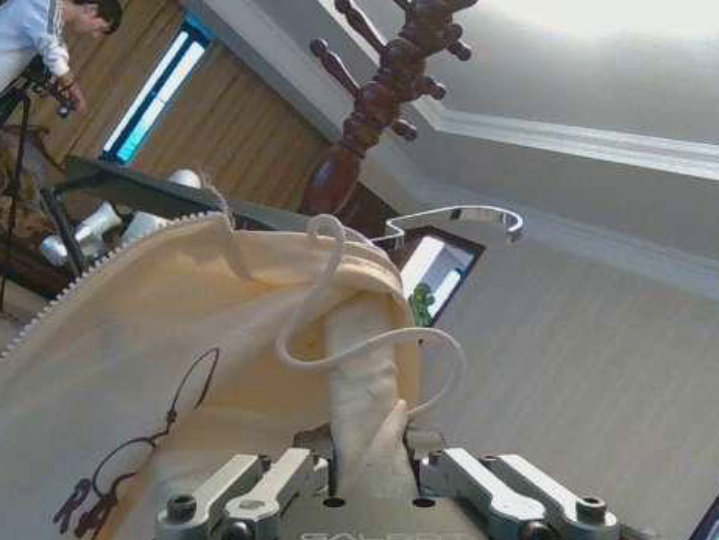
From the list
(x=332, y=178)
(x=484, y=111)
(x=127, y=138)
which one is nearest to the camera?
(x=332, y=178)

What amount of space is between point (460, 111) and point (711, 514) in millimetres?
2816

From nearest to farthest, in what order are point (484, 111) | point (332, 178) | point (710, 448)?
1. point (332, 178)
2. point (710, 448)
3. point (484, 111)

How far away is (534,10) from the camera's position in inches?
109.73

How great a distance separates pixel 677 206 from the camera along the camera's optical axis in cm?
333.6

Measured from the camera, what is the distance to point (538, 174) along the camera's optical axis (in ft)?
13.291

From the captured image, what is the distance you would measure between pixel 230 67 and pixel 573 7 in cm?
328.5

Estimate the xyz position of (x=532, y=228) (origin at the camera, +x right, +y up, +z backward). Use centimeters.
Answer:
(129.4, 30.6, -465.6)

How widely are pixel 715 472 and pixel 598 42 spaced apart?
223.1cm

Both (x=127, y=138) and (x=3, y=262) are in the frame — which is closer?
(x=3, y=262)

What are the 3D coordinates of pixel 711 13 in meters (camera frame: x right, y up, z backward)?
(1.232, 0.897, -2.223)

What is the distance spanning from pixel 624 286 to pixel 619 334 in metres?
0.345

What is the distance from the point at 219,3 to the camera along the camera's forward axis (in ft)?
13.925

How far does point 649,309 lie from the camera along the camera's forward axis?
12.598 ft

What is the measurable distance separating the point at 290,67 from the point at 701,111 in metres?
2.894

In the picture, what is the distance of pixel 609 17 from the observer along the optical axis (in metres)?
2.546

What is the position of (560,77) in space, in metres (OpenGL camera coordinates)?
(1.005, 0.963, -3.145)

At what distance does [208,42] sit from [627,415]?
4.168 metres

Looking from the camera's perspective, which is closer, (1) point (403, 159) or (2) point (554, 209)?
(2) point (554, 209)

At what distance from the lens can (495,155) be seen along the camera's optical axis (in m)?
4.203

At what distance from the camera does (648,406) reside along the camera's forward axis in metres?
3.548

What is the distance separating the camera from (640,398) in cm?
360.2

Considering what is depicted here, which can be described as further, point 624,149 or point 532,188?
point 532,188
